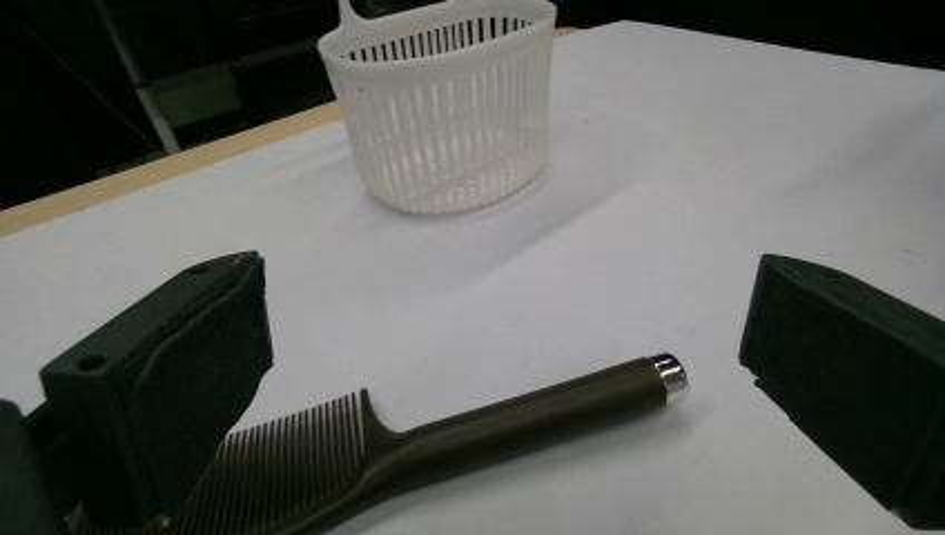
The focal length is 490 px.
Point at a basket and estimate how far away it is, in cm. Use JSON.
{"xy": [437, 67], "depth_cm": 22.7}
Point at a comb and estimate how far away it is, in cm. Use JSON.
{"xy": [304, 469], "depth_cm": 16.7}
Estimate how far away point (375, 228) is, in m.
0.286
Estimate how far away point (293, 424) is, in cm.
18.2
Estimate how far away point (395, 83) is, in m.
0.234
